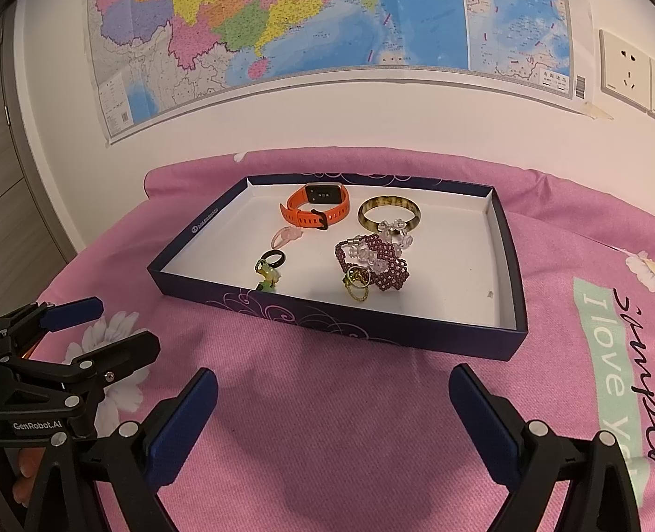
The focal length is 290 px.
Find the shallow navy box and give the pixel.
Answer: (510,266)
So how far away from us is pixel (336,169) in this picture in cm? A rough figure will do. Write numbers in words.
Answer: Thirty-seven centimetres
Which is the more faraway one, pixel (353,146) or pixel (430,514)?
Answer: Pixel (353,146)
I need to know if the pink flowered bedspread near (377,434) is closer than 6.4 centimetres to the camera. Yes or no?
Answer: No
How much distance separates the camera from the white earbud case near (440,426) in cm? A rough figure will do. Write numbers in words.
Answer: Not found
